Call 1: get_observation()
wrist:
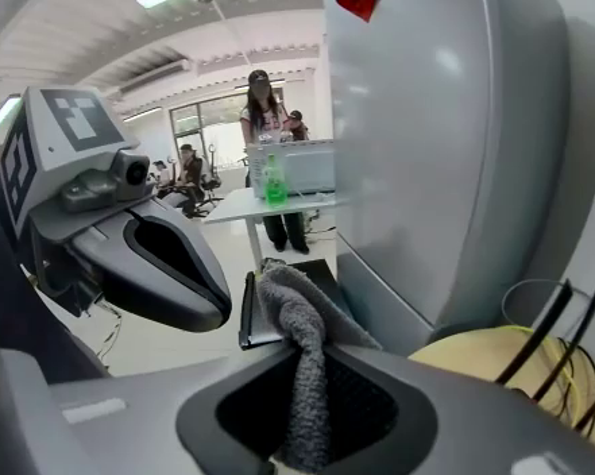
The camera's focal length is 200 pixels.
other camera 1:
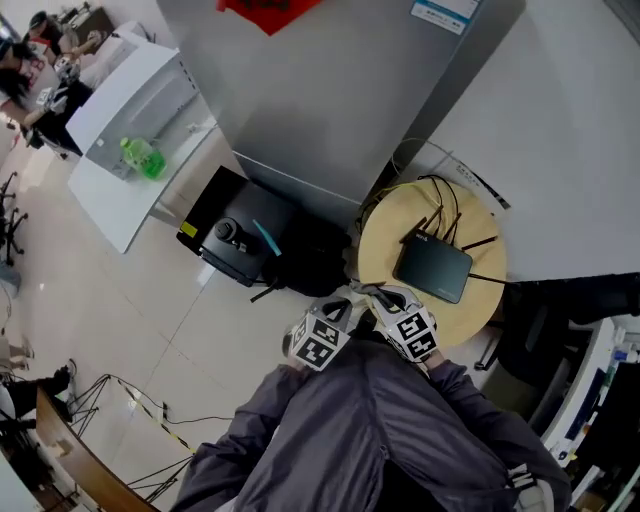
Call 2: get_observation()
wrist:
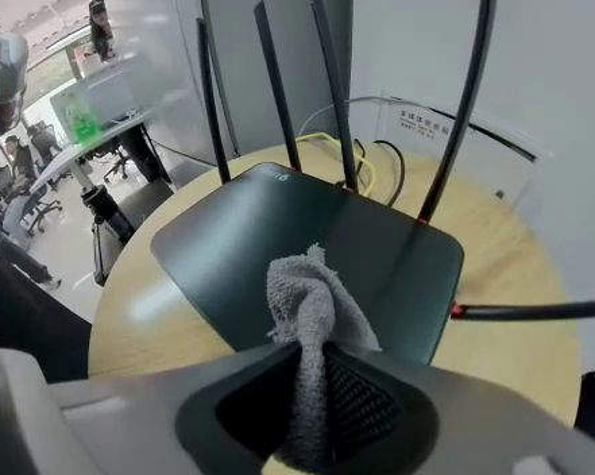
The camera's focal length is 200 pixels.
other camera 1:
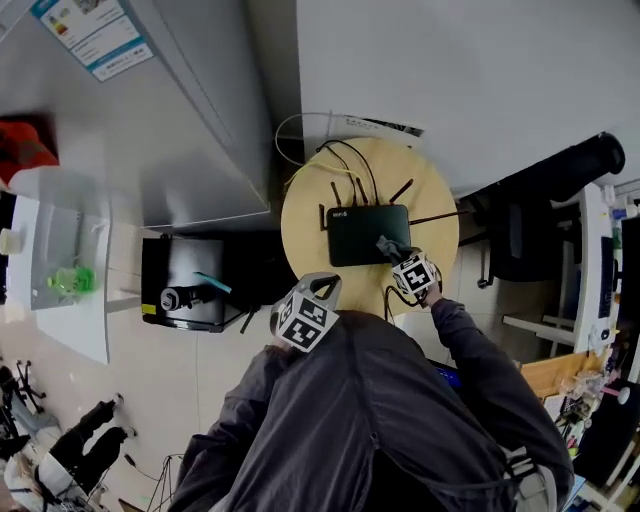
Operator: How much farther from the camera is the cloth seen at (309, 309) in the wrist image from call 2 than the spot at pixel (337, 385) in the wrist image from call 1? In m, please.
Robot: 0.024 meters
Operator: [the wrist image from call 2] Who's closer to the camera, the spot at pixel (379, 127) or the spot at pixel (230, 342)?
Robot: The spot at pixel (230, 342)
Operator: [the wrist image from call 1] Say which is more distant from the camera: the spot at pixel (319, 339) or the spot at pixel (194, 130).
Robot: The spot at pixel (194, 130)
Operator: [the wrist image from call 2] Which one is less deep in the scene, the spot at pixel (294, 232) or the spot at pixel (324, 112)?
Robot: The spot at pixel (294, 232)
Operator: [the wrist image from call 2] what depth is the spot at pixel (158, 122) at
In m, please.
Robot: 0.497 meters
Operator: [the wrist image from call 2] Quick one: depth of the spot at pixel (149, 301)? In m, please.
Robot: 0.180 meters
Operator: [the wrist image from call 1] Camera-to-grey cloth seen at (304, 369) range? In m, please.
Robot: 0.091 meters
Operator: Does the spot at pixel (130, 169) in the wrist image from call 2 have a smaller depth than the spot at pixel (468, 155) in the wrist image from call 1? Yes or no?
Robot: No
